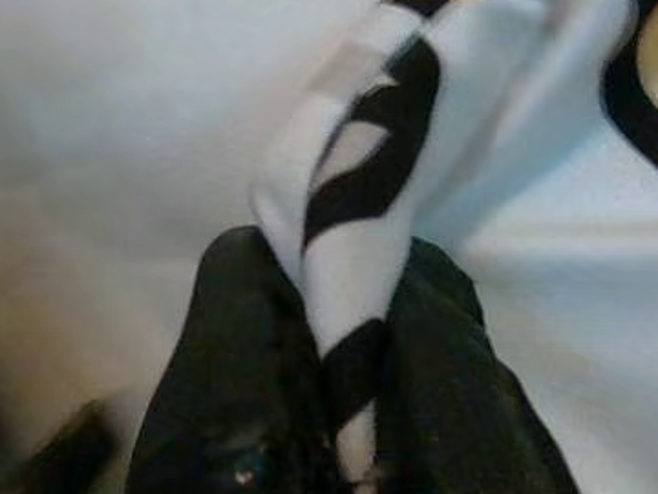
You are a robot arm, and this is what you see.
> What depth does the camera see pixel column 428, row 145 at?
~8.5 cm.
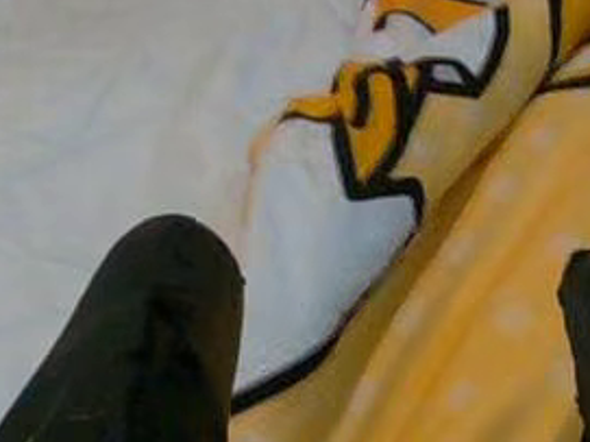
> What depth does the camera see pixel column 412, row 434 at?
~24.1 cm.
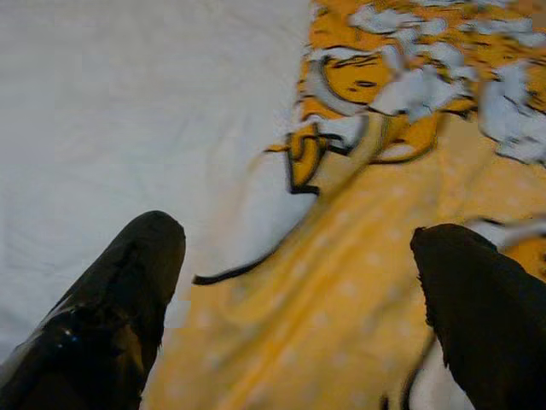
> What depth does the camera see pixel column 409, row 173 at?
~30.2 cm.
